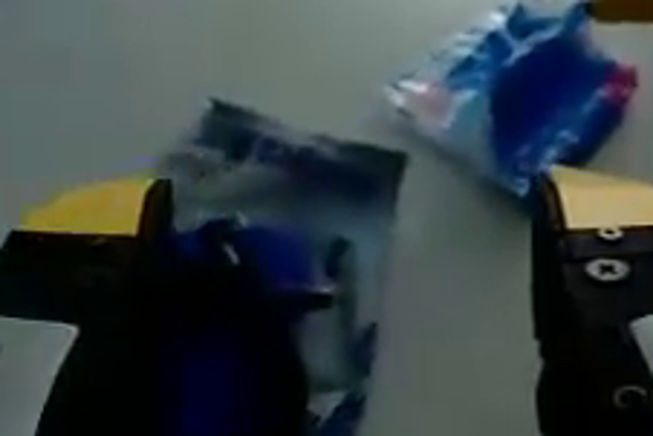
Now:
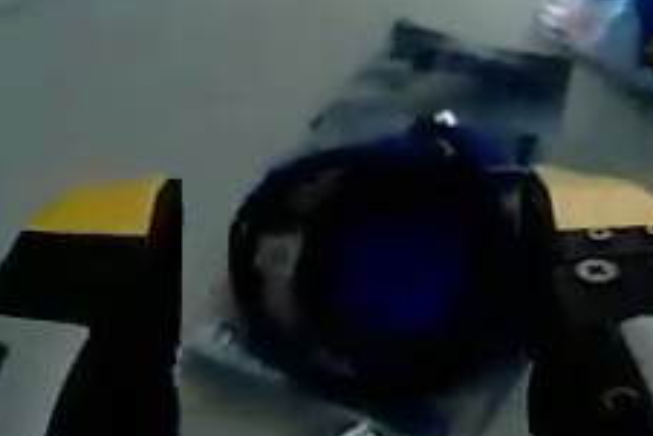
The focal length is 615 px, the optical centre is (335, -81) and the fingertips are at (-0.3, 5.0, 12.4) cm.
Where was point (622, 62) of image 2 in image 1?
[473, 149]
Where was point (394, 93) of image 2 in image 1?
[199, 184]
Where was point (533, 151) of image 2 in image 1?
[344, 257]
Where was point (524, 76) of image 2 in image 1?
[347, 168]
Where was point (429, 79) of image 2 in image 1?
[238, 170]
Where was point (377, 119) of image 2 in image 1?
[181, 211]
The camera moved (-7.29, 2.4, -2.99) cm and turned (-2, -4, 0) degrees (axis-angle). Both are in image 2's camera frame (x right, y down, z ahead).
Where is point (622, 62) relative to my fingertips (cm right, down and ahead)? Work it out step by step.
Match in image 1: (473, 149)
Lens distortion: too large to triangulate
Estimated depth ~ 31.0 cm
Right of the camera ~ 16.0 cm
Down from the camera ~ 8.0 cm
Offset = (right, down, depth) - fingertips = (16.0, 8.0, 31.0) - (-0.3, 5.0, 12.4) = (16.3, 3.0, 18.6) cm
Would closing now pinch that exact spot? no
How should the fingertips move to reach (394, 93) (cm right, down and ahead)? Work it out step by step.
Match in image 1: (199, 184)
Lens distortion: too large to triangulate
Estimated depth ~ 29.7 cm
Right of the camera ~ 2.9 cm
Down from the camera ~ 8.7 cm
Offset = (right, down, depth) - fingertips = (2.9, 8.7, 29.7) - (-0.3, 5.0, 12.4) = (3.2, 3.7, 17.3) cm
Would closing now pinch that exact spot? no
